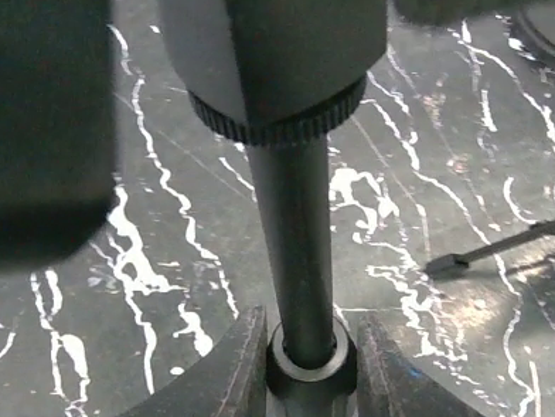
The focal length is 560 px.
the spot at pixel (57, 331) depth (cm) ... 32.5
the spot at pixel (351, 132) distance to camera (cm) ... 33.4
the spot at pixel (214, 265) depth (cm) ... 32.1
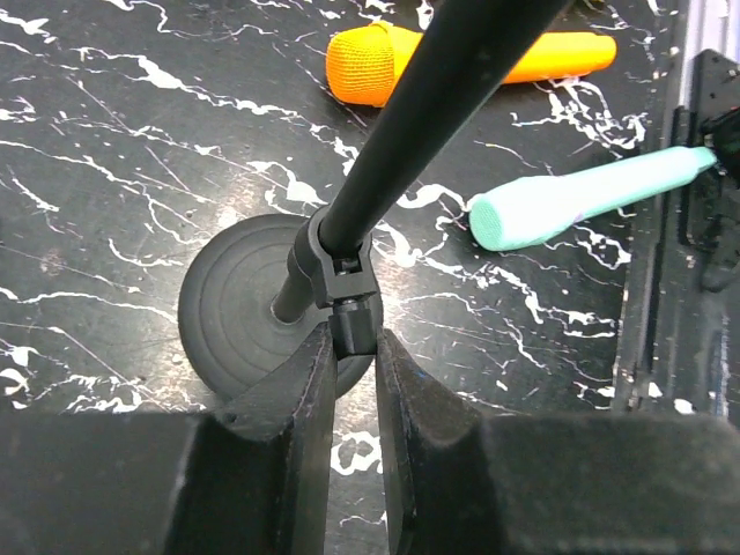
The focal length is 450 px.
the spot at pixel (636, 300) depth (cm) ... 34.9
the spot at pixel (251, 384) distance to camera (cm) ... 24.9
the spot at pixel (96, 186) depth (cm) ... 25.1
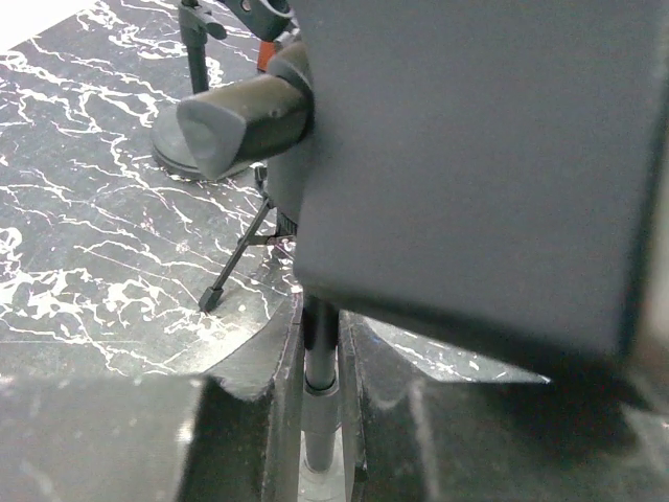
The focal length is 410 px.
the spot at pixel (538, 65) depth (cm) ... 4.8
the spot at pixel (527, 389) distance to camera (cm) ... 3.3
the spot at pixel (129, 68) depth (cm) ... 50.0
